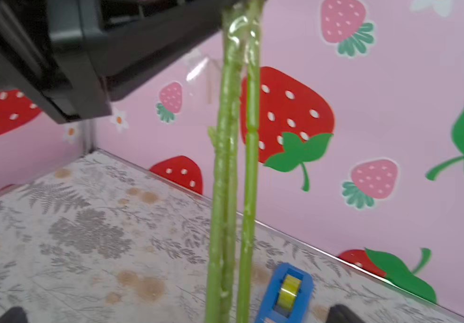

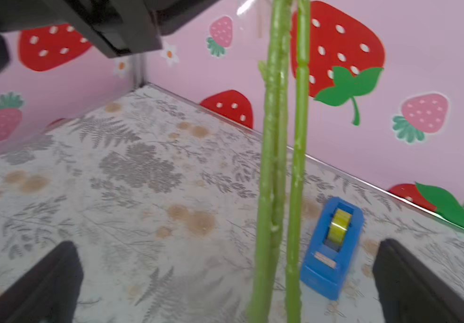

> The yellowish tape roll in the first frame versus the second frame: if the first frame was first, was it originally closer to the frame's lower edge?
yes
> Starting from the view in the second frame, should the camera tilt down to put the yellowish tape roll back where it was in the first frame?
no
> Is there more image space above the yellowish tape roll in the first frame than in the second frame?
yes
